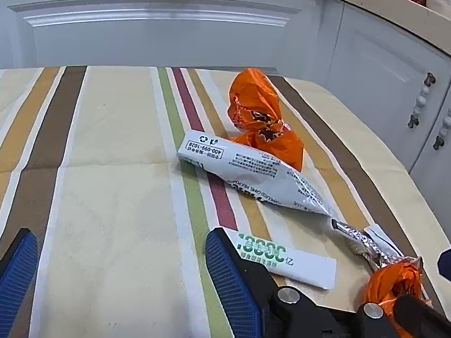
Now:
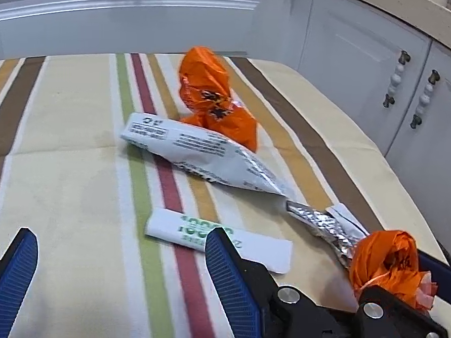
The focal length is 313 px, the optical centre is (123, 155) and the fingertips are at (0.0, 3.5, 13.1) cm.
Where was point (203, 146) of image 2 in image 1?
[257, 167]
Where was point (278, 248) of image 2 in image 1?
[324, 265]
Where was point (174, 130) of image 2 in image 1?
[230, 150]
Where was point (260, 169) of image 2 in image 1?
[309, 191]
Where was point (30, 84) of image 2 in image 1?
[74, 95]
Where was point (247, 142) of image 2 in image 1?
[295, 163]
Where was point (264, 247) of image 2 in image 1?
[311, 264]
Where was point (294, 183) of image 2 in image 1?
[334, 204]
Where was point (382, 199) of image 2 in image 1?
[411, 219]
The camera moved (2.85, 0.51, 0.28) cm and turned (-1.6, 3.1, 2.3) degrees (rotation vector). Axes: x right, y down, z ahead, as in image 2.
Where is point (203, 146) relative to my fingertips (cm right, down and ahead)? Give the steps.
Same point in image 1: (257, 167)
Lens distortion: too large to triangulate
Depth by eye ≈ 20.9 cm
Right of the camera ≈ 5.5 cm
Down from the camera ≈ -0.6 cm
From the fingertips = (right, down, depth) − fingertips = (5.5, -0.6, 20.9) − (0.0, 3.5, 13.1) = (5.5, -4.1, 7.8) cm
Is that point where the fingertips would close? no
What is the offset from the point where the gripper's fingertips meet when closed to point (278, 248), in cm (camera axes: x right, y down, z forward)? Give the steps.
Same point in image 1: (324, 265)
Lens distortion: too large to triangulate
Depth by eye ≈ 16.3 cm
Right of the camera ≈ 9.2 cm
Down from the camera ≈ 5.5 cm
From the fingertips = (right, down, depth) − fingertips = (9.2, 5.5, 16.3) − (0.0, 3.5, 13.1) = (9.2, 2.0, 3.2) cm
Is that point where the fingertips would close? no
